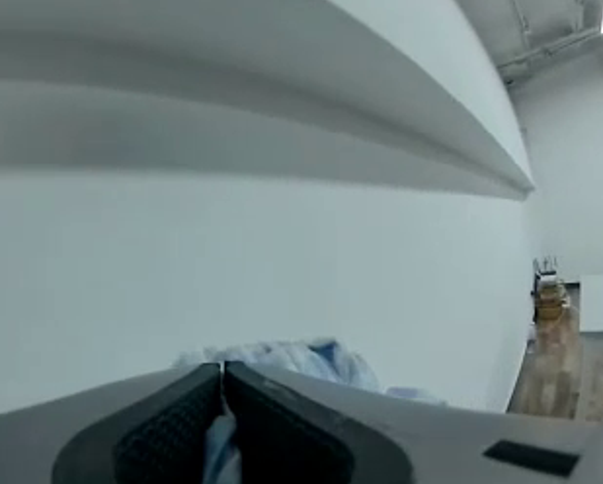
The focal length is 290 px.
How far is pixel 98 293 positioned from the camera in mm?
209

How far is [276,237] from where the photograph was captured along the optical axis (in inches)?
14.50

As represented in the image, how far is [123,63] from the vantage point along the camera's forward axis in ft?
0.766

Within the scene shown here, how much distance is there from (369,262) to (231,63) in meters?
0.384

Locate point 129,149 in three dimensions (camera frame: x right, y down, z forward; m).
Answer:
(-0.159, -0.089, 0.238)

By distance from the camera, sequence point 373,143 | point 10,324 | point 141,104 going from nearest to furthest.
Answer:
point 10,324
point 141,104
point 373,143

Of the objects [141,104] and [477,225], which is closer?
[141,104]

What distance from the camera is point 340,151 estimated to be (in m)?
0.496

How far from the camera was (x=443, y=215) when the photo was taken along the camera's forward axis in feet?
2.812

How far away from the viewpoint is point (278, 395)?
0.082 meters

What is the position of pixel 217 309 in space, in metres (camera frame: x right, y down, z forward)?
(-0.086, 0.072, 0.298)

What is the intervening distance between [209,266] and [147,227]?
78mm

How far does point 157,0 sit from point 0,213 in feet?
0.763

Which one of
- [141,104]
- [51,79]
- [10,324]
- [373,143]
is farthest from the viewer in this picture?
[373,143]

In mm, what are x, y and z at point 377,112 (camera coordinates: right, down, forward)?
(160, -253, 573)

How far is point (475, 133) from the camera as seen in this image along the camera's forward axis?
81.8cm

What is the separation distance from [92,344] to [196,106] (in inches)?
10.67

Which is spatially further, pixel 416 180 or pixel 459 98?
pixel 416 180

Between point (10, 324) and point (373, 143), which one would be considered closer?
point (10, 324)

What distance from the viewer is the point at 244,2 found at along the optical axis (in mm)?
229

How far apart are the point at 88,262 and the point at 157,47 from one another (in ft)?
0.790

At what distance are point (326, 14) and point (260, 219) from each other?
243 millimetres

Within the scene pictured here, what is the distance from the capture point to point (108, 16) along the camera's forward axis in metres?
0.187
